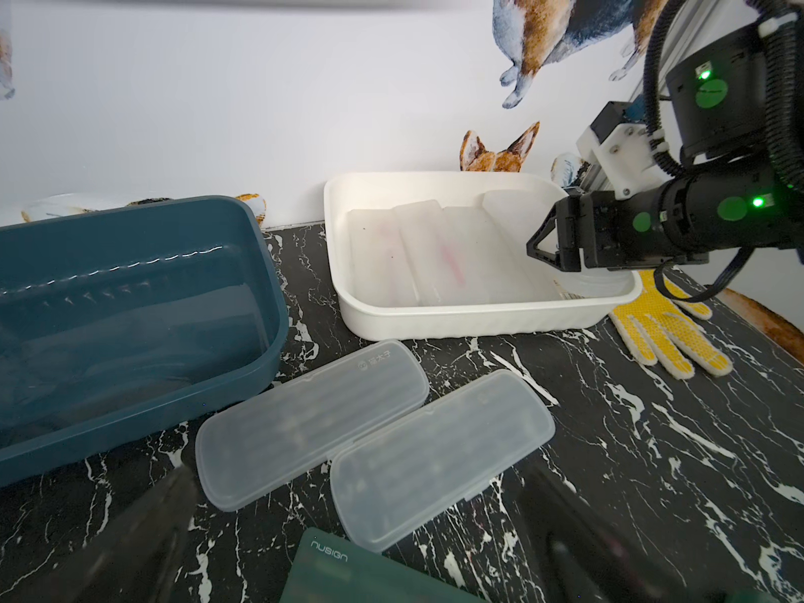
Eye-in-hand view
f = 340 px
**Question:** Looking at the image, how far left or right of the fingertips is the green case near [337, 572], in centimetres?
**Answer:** 1.7cm left, roughly.

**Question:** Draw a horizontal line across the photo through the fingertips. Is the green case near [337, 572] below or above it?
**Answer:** The green case near [337, 572] appears below the fingertips in the photo.

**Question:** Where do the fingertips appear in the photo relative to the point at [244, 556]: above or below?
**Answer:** The fingertips appear above the point at [244, 556] in the photo.

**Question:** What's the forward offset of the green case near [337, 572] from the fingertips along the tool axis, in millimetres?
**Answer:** 62mm ahead.

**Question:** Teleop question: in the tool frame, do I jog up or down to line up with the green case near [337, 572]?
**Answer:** You'd move down.

